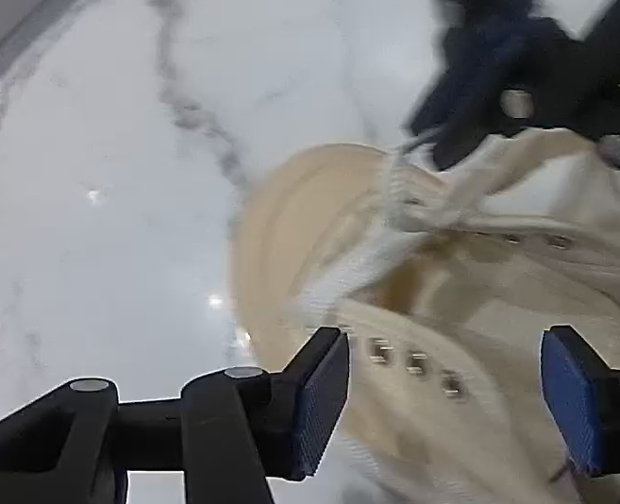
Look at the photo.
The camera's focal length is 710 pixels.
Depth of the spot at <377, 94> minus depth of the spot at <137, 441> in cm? 24.6 cm.
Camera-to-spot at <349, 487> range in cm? 25.9 cm.
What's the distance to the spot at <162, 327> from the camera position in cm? 32.8 cm.
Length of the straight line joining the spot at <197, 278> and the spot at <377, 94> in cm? 12.9 cm.
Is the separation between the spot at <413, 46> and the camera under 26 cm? No.
